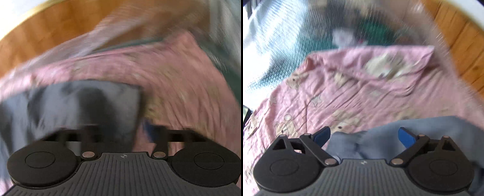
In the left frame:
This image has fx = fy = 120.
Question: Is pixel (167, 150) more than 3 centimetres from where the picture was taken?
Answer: yes

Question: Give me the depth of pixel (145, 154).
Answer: Somewhere near 5.9 centimetres.

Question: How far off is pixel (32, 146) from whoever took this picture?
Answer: Around 5.8 centimetres.

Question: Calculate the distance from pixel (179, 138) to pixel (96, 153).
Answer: That's roughly 5.9 centimetres.

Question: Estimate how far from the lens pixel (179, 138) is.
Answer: Estimated at 7.8 centimetres.

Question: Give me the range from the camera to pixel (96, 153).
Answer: Somewhere near 6.2 centimetres.

